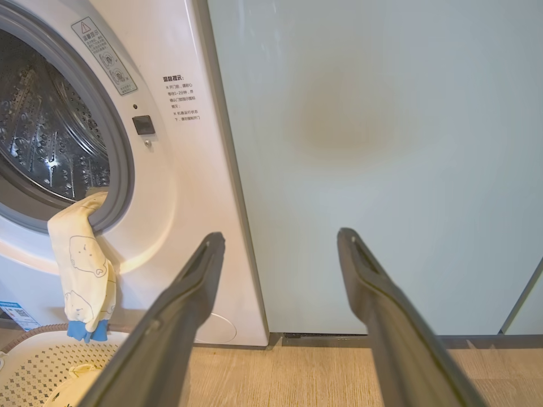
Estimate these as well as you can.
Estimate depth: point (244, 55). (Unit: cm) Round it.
The z-distance from the camera to point (244, 55) is 27 cm.
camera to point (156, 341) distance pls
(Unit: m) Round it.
The distance from the camera to point (156, 341) is 0.07 m.
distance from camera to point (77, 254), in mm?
The distance from the camera to point (77, 254) is 433 mm.
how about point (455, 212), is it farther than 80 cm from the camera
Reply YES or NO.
NO
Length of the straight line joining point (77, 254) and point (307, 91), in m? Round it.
The Euclidean distance from point (77, 254) to point (307, 91) measures 0.42 m.
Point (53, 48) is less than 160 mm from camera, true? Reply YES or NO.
NO
